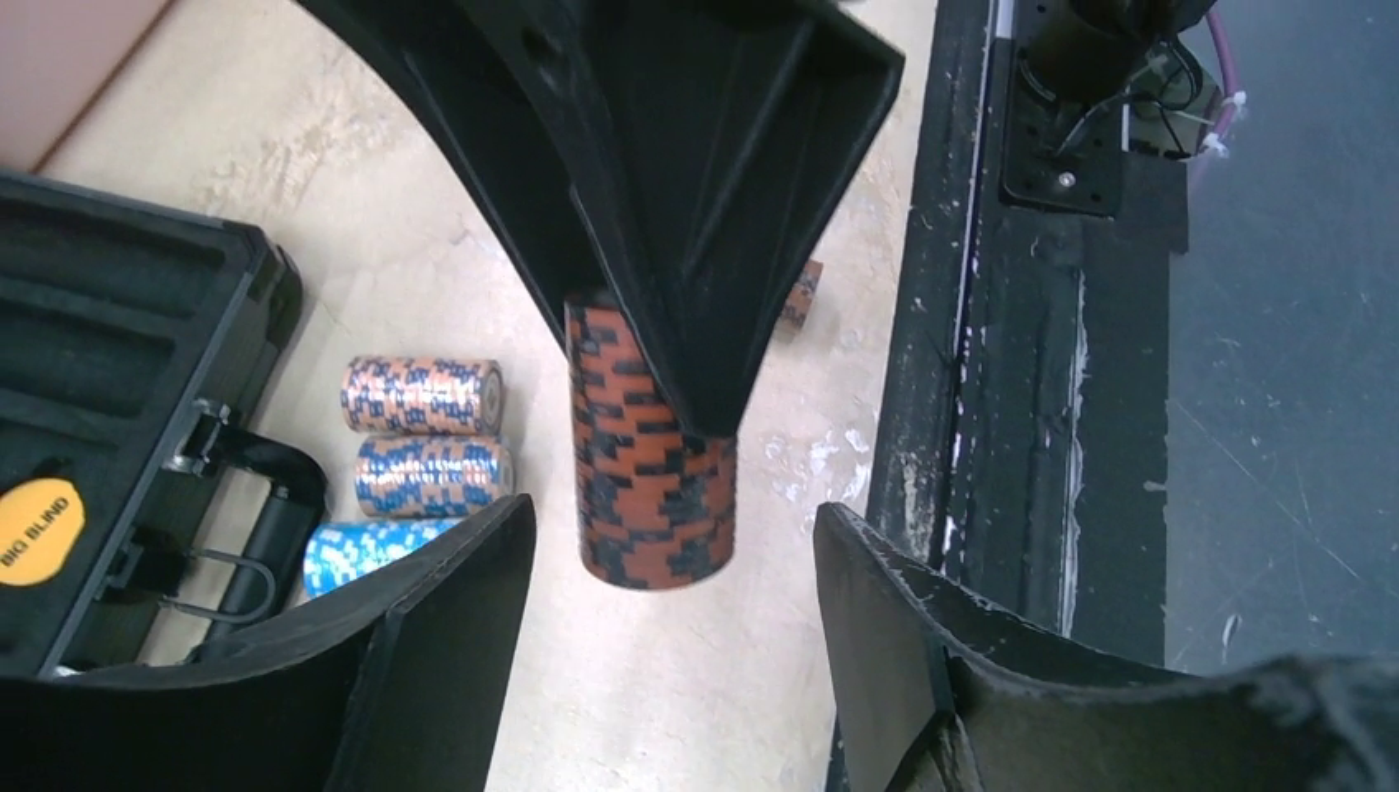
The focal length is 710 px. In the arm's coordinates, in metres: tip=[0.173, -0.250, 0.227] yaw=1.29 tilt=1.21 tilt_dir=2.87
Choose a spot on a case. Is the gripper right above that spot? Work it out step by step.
Case: at (134, 339)
Going straight down, the gripper lands at: (676, 525)
Gap right in the image ≈ -0.275 m
Gap up in the image ≈ 0.120 m
Image right, in the arm's axes = (cos(yaw), sin(yaw)) = (cos(1.29), sin(1.29)) = (0.277, 0.961)
Image up, in the arm's axes = (-sin(yaw), cos(yaw)) = (-0.961, 0.277)
Move = gap right * image right + gap up * image up = -0.275 * (0.277, 0.961) + 0.120 * (-0.961, 0.277) = (-0.191, -0.231) m
Goal = tip + move = (0.173, -0.250) + (-0.191, -0.231) = (-0.018, -0.481) m
Distance to move = sqrt((-0.191)^2 + (-0.231)^2) = 0.300 m
Lined up (within 0.02 m)? 0.300 >= 0.02, so no
